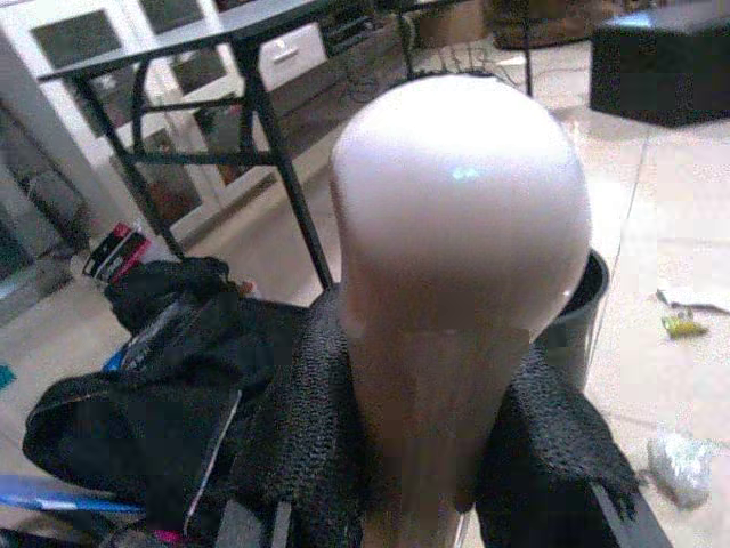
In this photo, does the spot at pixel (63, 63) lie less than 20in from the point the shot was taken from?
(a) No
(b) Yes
a
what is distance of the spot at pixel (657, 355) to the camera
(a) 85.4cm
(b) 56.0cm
a
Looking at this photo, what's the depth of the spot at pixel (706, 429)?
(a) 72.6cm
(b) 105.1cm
a
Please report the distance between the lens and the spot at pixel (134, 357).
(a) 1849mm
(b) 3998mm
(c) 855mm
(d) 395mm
c
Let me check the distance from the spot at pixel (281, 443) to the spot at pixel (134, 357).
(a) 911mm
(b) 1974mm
a
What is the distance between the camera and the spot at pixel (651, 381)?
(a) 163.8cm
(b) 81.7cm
b
